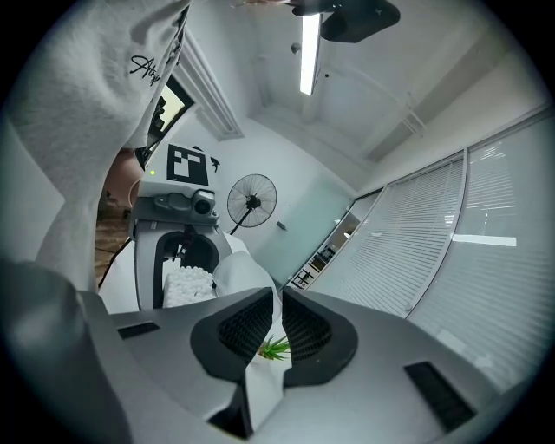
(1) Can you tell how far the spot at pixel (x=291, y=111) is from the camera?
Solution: About 2511 mm from the camera.
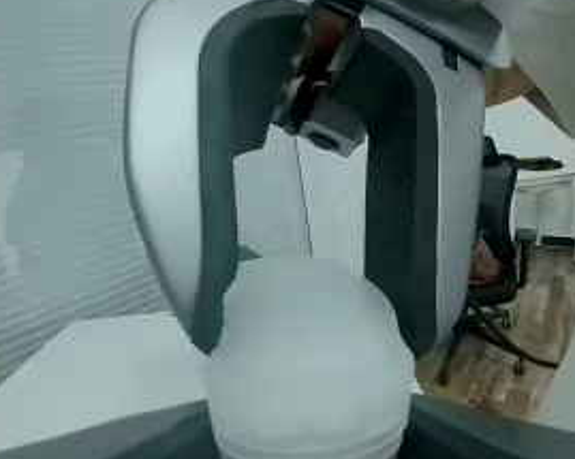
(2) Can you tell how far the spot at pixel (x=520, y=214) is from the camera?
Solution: About 2676 mm from the camera.
